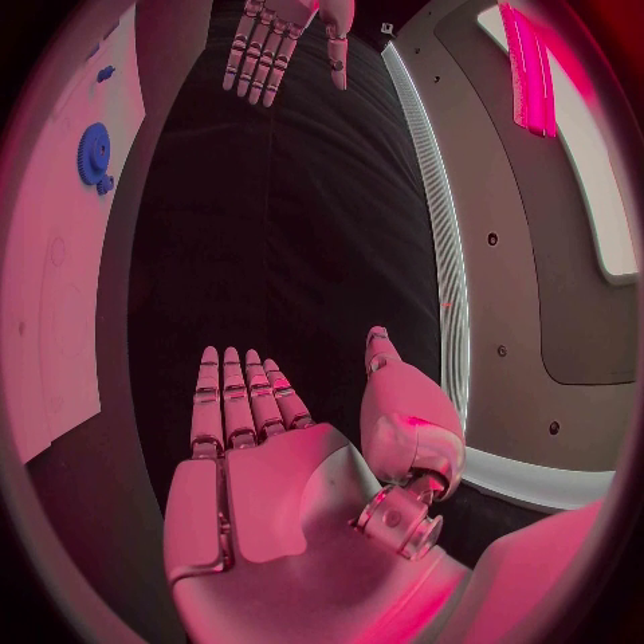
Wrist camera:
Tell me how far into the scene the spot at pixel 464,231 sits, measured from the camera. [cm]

Approximately 103.5 cm.

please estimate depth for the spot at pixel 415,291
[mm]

Approximately 1004 mm.

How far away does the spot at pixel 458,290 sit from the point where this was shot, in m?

Approximately 1.082 m.

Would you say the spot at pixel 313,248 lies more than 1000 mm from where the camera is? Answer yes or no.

No.

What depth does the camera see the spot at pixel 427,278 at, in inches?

Approximately 43.0 in.

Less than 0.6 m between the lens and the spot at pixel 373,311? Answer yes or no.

No.

